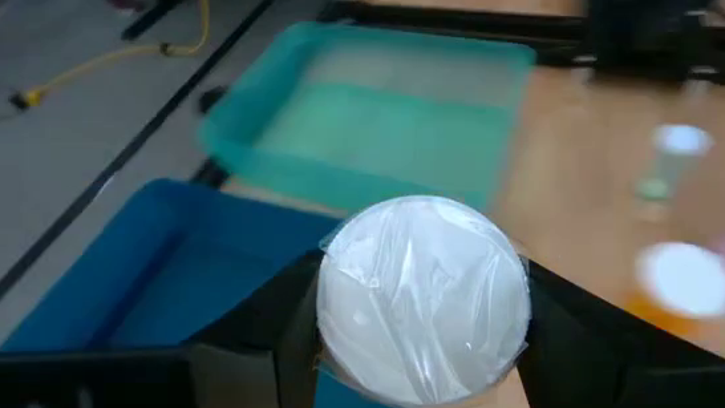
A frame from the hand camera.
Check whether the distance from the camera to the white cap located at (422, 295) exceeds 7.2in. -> no
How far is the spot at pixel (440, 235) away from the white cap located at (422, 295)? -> ~0.6in
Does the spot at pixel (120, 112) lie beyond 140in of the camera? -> no
